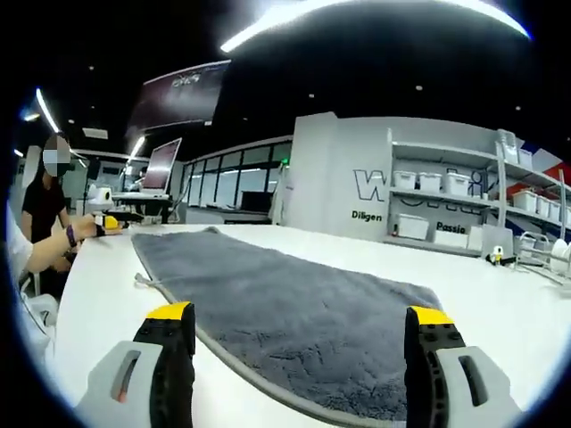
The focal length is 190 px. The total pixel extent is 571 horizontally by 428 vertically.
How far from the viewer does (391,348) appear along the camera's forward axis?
0.133 meters

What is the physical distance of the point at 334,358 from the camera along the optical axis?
4.90 inches

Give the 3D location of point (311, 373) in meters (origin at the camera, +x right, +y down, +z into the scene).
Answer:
(0.011, 0.112, 0.108)

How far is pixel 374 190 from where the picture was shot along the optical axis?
260.5cm

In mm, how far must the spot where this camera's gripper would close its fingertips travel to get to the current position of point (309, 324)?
74

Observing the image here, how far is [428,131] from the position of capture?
2.097 m

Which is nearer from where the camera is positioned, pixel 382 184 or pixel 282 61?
pixel 282 61

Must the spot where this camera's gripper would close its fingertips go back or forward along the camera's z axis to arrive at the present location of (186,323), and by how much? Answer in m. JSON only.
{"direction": "back", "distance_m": 0.047}

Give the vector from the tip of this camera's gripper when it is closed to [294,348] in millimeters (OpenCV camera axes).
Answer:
(-13, 53, 10)

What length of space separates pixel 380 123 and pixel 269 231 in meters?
2.720

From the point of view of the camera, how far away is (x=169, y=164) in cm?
61.8

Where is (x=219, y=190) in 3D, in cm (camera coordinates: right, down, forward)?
(-230.6, -97.6, 517.0)

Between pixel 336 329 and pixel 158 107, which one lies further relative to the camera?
pixel 158 107

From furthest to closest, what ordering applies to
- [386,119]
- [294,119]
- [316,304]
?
[294,119], [386,119], [316,304]

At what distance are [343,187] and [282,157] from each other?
6.282 feet

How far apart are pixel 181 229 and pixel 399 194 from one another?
246.2cm

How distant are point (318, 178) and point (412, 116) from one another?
192.7 cm

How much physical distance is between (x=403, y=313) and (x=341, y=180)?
9.309ft

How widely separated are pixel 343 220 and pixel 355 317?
273.8 centimetres

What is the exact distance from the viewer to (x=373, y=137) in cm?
259.5

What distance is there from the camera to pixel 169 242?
422 mm

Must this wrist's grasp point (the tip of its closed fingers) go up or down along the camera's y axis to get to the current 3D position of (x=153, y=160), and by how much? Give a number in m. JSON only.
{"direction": "up", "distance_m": 0.377}

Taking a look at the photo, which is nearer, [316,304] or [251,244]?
[316,304]

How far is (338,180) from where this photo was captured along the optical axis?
2885 mm

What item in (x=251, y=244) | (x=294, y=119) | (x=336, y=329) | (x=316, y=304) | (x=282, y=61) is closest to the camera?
(x=336, y=329)

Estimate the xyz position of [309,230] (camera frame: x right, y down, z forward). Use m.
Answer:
(0.186, 0.111, 2.932)

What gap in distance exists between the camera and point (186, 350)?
2.43 inches
